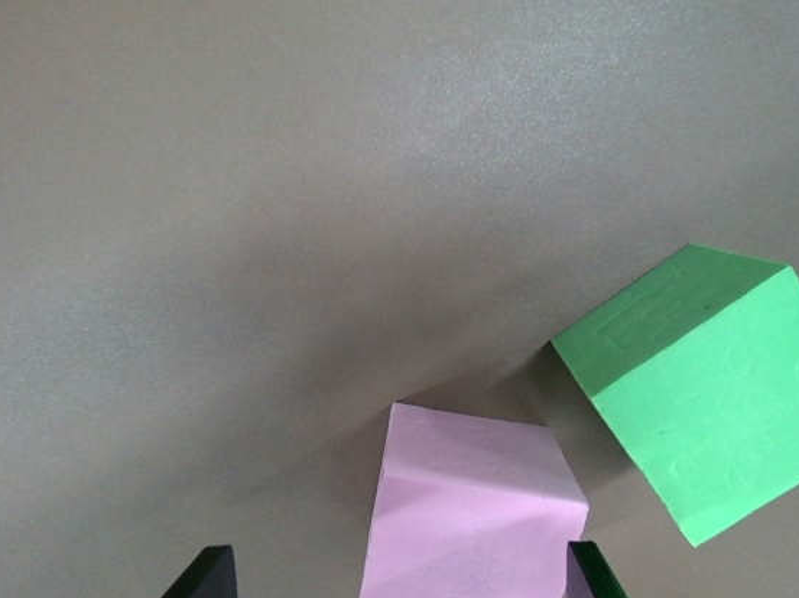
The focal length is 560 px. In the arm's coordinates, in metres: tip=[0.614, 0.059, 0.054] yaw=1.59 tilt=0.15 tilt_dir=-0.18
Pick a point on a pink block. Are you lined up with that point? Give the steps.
Pink block: at (471, 536)
Where the gripper would land: (402, 548)
Error right in the image ≈ 0.020 m
Error up in the image ≈ 0.004 m
Image right, in the arm's axes = (cos(yaw), sin(yaw)) = (cos(1.59), sin(1.59)) = (-0.019, 1.000)
Image up, in the arm's axes = (-sin(yaw), cos(yaw)) = (-1.000, -0.019)
Move = error right * image right + error up * image up = 0.020 * (-0.019, 1.000) + 0.004 * (-1.000, -0.019) = (-0.004, 0.020) m
Goal = tip + move = (0.614, 0.059) + (-0.004, 0.020) = (0.610, 0.079) m
Length of the move = sqrt((-0.004)^2 + 0.020^2) = 0.02040 m
Lined up (within 0.02 m)? 0.02040 >= 0.02, so no
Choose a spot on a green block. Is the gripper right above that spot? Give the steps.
Green block: at (717, 392)
Where the gripper would land: (402, 548)
Error right in the image ≈ 0.086 m
Error up in the image ≈ 0.049 m
Image right, in the arm's axes = (cos(yaw), sin(yaw)) = (cos(1.59), sin(1.59)) = (-0.019, 1.000)
Image up, in the arm's axes = (-sin(yaw), cos(yaw)) = (-1.000, -0.019)
Move = error right * image right + error up * image up = 0.086 * (-0.019, 1.000) + 0.049 * (-1.000, -0.019) = (-0.051, 0.085) m
Goal = tip + move = (0.614, 0.059) + (-0.051, 0.085) = (0.563, 0.144) m
Length of the move = sqrt((-0.051)^2 + 0.085^2) = 0.099 m
Lined up (within 0.02 m)? 0.099 >= 0.02, so no
